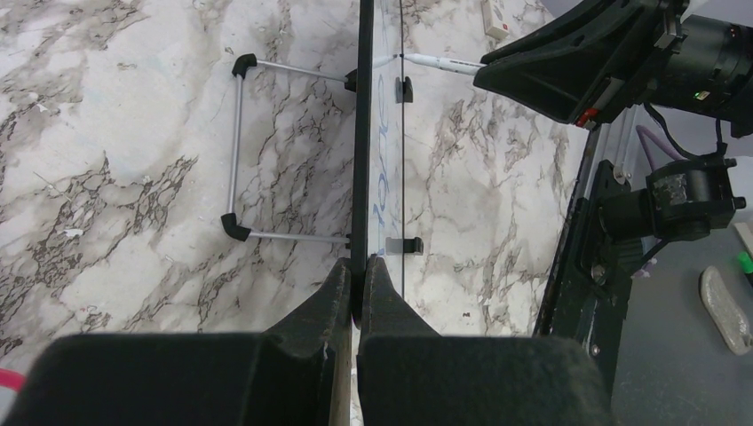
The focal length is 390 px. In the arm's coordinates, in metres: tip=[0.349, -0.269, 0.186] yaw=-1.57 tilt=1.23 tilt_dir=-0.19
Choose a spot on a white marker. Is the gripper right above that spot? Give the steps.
White marker: at (453, 66)
Where the gripper would land: (264, 303)
Offset right in the image ≈ 0.112 m
Offset up in the image ≈ 0.185 m
Image right, in the arm's axes = (cos(yaw), sin(yaw)) = (cos(-1.57), sin(-1.57)) = (0.001, -1.000)
Image up, in the arm's axes = (-sin(yaw), cos(yaw)) = (1.000, 0.001)
Move = offset right × image right + offset up × image up = 0.112 × (0.001, -1.000) + 0.185 × (1.000, 0.001) = (0.185, -0.112) m
Goal = tip + move = (0.349, -0.269) + (0.185, -0.112) = (0.534, -0.381) m
Length of the move = √(0.185² + (-0.112)²) = 0.216 m
Lined up (within 0.02 m)? 0.216 ≥ 0.02, so no
